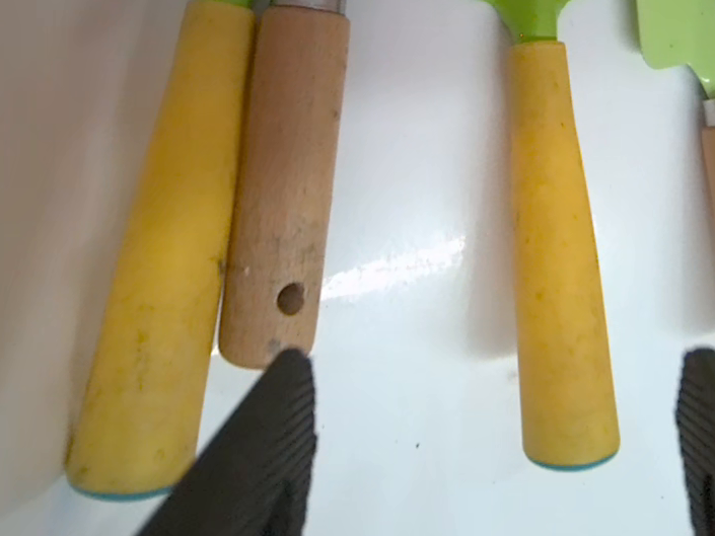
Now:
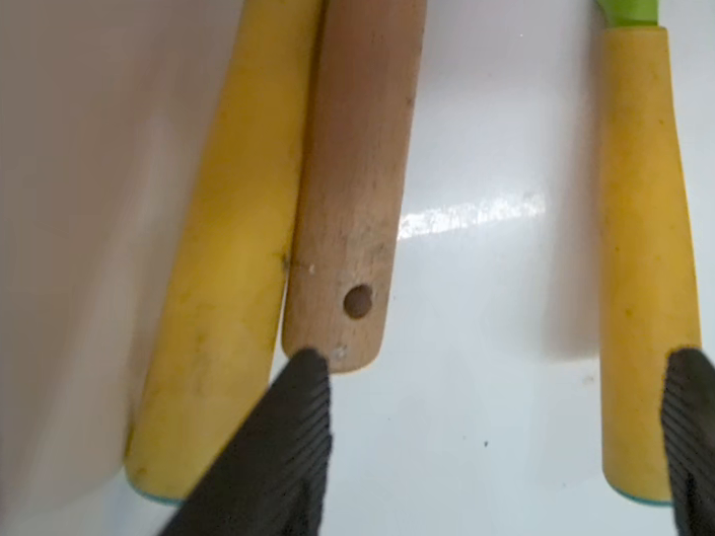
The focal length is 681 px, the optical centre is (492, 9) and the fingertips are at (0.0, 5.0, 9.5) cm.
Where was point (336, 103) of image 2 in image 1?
[268, 117]
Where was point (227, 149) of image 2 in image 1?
[166, 163]
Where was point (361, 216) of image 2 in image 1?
[293, 219]
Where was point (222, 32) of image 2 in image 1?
[159, 60]
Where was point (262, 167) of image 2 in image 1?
[199, 179]
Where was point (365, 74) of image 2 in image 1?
[295, 90]
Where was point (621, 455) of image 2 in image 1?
[537, 428]
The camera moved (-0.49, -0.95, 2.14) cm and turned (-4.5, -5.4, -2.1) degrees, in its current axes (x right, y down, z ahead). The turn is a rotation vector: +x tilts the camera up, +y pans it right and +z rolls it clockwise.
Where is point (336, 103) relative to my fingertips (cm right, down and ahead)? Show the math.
In image 1: (268, 117)
Lens distortion: small
Corrected for the turn = (268, 117) rotated by (4.5, 5.4, 2.1) degrees = (336, 54)
Disparity in y = 54 - 103 = -49 px
Pixels from centre = 54 - 9 = 45 px
Depth = (focal length * move down - pixels from centre * move ahead) / disparity = (681 * (-0.95) - 45 * 2.14) / (-49) = (-646.95 - 96.3) / (-49) = -743.25 / (-49) = 15.2 cm
Right of the camera = (x - centre x) * depth / focal length = (336 - 492) * 15.2 / 681 = -3.5 cm
Down from the camera = (y - centre y) * depth / focal length = (103 - 9) * 15.2 / 681 = 2.1 cm
Offset = (right, down, depth) - fingertips = (-3.5, 2.1, 15.2) - (0.0, 5.0, 9.5) = (-3.5, -2.9, 5.7) cm
Would the fingertips close on that exact spot? no
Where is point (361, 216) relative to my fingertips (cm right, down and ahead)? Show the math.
In image 1: (293, 219)
Lens distortion: small
Corrected for the turn = (293, 219) rotated by (4.5, 5.4, 2.1) degrees = (358, 152)
Disparity in y = 152 - 216 = -64 px
Pixels from centre = 152 - 9 = 143 px
Depth = (focal length * move down - pixels from centre * move ahead) / disparity = (681 * (-0.95) - 143 * 2.14) / (-64) = (-646.95 - 306.02) / (-64) = -952.97 / (-64) = 14.9 cm
Right of the camera ≈ -2.9 cm
Down from the camera ≈ 4.2 cm
Offset = (right, down, depth) - fingertips = (-2.9, 4.2, 14.9) - (0.0, 5.0, 9.5) = (-2.9, -0.8, 5.4) cm
Would the fingertips close on that exact spot? no
